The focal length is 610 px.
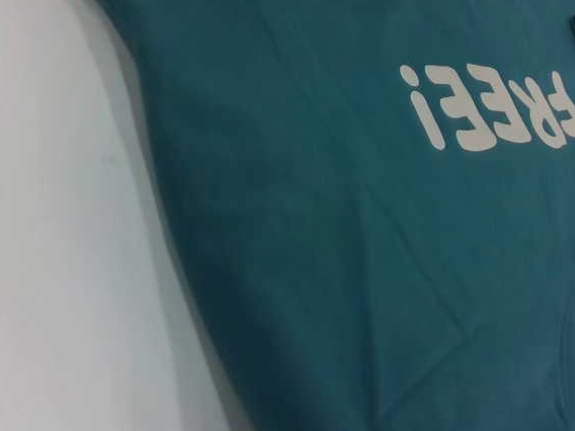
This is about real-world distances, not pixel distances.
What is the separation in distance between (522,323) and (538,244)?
0.179ft

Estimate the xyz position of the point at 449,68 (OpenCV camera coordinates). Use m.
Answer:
(0.090, -0.082, 0.347)

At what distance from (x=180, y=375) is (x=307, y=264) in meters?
0.060

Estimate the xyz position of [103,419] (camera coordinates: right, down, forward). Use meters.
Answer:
(-0.050, 0.056, 0.169)

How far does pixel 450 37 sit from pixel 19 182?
266 mm

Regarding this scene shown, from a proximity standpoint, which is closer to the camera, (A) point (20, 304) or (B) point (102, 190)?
(A) point (20, 304)

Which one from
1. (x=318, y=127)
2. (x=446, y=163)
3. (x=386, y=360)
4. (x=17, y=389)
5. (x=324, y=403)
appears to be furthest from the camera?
(x=446, y=163)

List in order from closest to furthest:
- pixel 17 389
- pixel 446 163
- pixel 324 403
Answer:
pixel 17 389 → pixel 324 403 → pixel 446 163

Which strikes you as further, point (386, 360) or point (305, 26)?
point (305, 26)

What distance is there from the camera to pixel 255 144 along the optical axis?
229 mm

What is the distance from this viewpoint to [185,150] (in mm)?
212

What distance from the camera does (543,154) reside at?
1.189ft

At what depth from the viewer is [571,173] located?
0.372 meters

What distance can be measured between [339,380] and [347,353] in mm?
12

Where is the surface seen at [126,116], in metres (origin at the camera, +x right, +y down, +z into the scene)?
(-0.057, -0.035, 0.217)

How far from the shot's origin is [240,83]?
239mm

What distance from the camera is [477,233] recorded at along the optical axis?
28.9 centimetres

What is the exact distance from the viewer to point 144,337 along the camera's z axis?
0.608ft

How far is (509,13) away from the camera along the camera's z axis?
16.69 inches

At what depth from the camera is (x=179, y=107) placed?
217mm

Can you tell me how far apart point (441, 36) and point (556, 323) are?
0.170 meters

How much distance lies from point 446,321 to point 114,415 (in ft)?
0.449

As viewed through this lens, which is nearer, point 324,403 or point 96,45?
point 324,403
